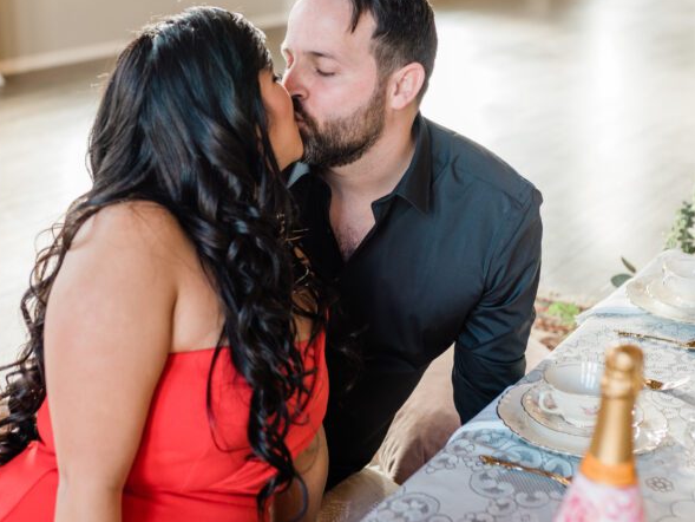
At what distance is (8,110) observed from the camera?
19.4 ft

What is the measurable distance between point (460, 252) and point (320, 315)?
47cm

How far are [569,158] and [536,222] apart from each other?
3.48 meters

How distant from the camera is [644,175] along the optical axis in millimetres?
5039

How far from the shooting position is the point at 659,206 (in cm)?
458

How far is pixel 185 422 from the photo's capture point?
1271 millimetres

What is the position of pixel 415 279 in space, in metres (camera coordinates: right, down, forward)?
(0.11, 0.03, 1.88)

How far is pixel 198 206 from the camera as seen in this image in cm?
127

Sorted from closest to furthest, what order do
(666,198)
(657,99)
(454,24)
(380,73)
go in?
1. (380,73)
2. (666,198)
3. (657,99)
4. (454,24)

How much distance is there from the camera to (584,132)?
5768mm

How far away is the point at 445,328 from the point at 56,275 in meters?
0.83

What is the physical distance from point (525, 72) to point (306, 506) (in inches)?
232

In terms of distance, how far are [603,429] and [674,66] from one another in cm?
714

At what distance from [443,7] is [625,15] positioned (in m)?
1.55

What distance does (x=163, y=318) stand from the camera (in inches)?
47.2

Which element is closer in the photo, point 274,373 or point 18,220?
point 274,373

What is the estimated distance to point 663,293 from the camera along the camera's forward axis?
1.73 m

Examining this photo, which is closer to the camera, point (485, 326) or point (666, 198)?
point (485, 326)

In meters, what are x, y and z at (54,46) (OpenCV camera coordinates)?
(-1.85, -1.35, 7.10)

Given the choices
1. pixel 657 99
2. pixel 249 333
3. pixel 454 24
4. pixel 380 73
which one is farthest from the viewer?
pixel 454 24

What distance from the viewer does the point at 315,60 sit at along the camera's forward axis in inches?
71.3

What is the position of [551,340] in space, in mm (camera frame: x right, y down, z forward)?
(576, 225, 3285)

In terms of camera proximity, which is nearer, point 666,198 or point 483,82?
point 666,198
